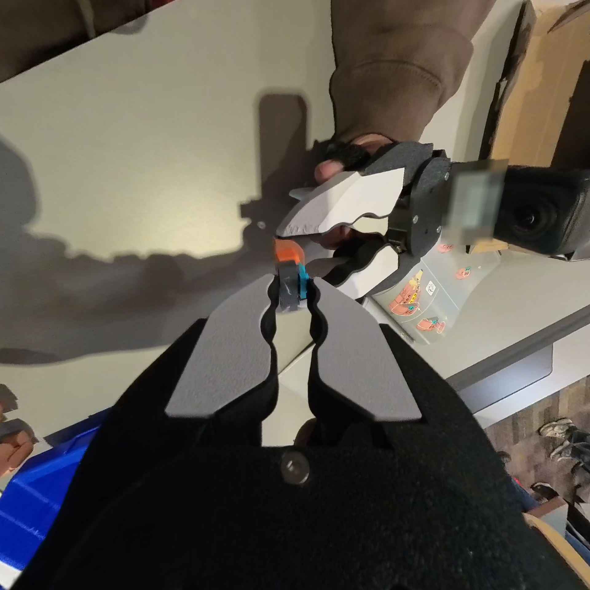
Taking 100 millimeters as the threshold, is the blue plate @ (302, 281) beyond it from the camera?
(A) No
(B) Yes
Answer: (B) Yes
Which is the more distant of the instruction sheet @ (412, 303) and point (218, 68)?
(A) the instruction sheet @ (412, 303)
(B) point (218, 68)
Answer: (A) the instruction sheet @ (412, 303)
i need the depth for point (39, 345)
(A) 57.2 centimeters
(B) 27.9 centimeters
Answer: (B) 27.9 centimeters
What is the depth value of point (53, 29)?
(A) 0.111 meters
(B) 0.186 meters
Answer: (B) 0.186 meters
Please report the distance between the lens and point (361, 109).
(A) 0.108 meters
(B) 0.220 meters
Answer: (B) 0.220 meters
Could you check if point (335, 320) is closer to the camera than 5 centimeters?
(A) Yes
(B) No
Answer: (B) No
